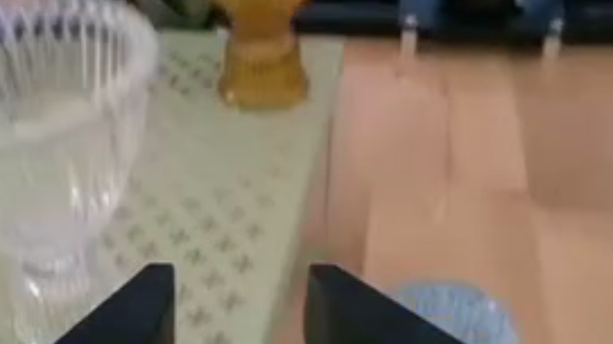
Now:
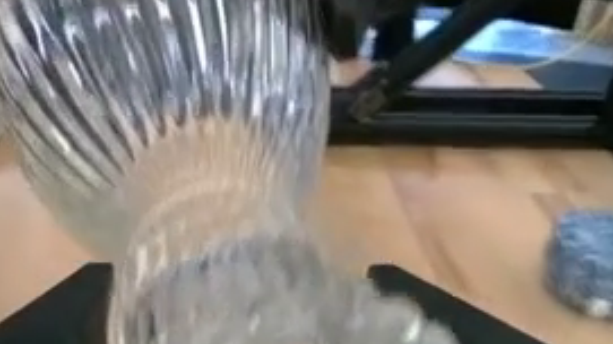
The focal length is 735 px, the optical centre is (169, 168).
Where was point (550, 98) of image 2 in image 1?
out of view
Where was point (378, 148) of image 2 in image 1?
out of view
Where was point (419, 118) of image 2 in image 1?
out of view
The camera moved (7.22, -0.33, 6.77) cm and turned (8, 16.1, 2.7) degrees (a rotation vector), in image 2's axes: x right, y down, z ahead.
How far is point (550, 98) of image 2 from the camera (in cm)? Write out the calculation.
In image 1: out of view, so can't triangulate
Depth by eye: about 59.9 cm
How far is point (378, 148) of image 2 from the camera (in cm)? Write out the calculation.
In image 1: out of view, so can't triangulate
Depth by eye: about 56.9 cm
